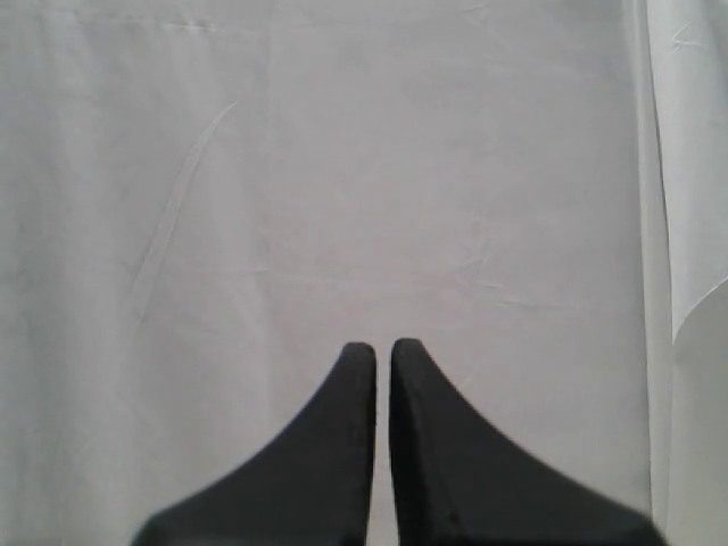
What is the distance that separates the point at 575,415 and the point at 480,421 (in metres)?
0.691

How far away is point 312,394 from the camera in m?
0.716

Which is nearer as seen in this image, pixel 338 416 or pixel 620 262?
pixel 338 416

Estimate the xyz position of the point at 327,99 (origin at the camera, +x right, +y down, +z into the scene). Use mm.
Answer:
(-45, -191, 707)

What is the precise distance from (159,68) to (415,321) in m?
0.451

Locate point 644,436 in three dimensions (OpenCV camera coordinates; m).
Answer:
(0.346, 0.228, 0.696)

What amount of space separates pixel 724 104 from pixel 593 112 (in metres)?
0.150

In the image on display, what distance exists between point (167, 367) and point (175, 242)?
0.528 feet

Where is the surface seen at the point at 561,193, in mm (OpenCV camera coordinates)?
(250, -72, 710)

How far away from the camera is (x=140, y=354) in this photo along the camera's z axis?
723 millimetres

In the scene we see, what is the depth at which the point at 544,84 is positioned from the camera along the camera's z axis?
2.297 ft

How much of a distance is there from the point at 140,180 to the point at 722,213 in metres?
0.656

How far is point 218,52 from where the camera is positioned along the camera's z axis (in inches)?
27.66

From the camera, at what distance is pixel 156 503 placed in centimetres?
73.2

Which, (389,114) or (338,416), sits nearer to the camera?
(338,416)

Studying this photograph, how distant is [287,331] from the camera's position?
2.346 feet

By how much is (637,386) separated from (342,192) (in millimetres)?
441

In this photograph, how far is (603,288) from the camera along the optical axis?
713mm

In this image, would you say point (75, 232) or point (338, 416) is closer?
point (338, 416)

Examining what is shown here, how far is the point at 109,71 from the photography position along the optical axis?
70.6 cm

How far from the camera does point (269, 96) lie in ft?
2.320
